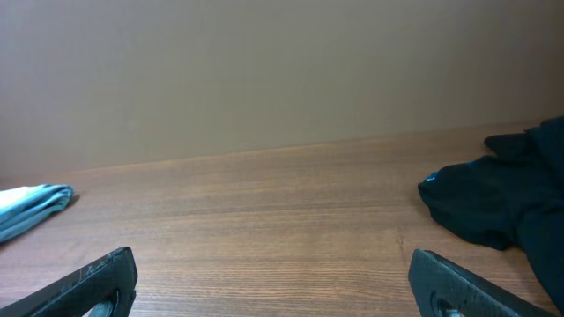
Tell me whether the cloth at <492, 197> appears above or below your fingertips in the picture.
above
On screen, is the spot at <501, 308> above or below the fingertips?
below
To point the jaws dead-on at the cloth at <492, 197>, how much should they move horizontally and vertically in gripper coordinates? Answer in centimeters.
25.4 right, then 11.4 down
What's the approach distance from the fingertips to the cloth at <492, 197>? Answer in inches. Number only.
8.6
